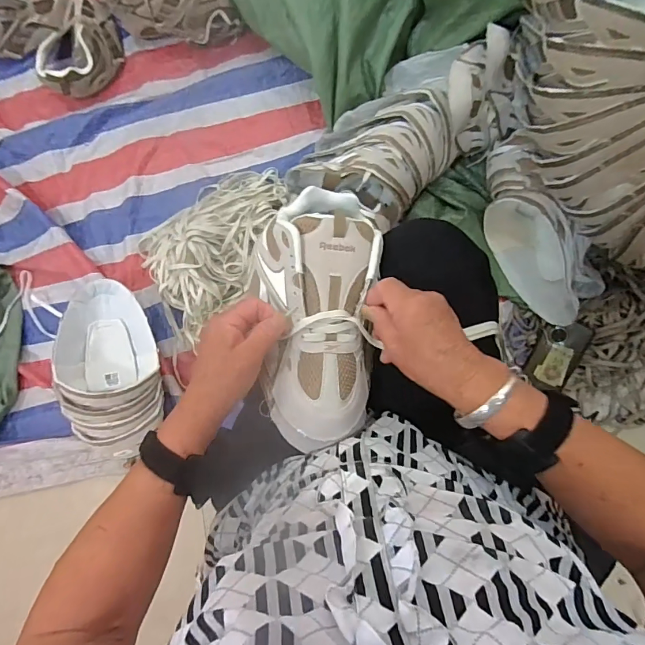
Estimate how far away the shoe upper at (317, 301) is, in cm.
41.6
